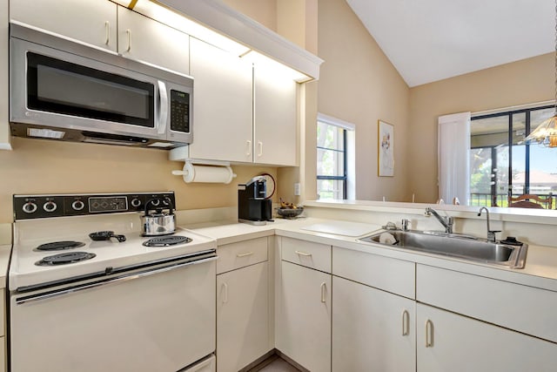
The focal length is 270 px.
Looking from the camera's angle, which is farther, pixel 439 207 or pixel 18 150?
pixel 439 207

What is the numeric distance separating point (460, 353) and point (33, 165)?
2102 mm

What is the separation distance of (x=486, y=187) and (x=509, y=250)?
13.7ft

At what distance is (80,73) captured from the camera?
3.95 ft

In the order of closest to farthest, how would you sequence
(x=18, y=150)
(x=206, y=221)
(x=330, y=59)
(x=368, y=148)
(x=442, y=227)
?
(x=18, y=150) → (x=442, y=227) → (x=206, y=221) → (x=330, y=59) → (x=368, y=148)

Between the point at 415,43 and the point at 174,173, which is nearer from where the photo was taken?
the point at 174,173

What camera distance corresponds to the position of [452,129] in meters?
4.77

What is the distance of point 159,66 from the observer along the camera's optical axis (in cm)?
148

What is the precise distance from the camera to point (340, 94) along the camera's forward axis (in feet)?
11.9

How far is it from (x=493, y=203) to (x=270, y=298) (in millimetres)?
4633

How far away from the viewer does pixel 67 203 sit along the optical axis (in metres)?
1.39

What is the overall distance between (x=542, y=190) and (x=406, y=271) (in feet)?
15.0

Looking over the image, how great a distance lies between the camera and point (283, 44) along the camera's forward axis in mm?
1866

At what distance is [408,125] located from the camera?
17.6 ft

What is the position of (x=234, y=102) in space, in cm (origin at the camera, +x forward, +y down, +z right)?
(183, -57, -30)

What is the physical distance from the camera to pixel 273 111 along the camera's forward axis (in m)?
2.11

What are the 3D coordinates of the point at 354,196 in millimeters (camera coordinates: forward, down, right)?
(3855, 150, 1096)

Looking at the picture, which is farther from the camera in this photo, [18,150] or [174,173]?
[174,173]

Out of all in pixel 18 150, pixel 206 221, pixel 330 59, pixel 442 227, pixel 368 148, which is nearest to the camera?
pixel 18 150

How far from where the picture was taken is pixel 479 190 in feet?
15.3

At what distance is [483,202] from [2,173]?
5.92m

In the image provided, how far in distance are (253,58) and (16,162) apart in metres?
1.47

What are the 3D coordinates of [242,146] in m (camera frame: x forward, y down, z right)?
(1.88, -0.27, -0.25)
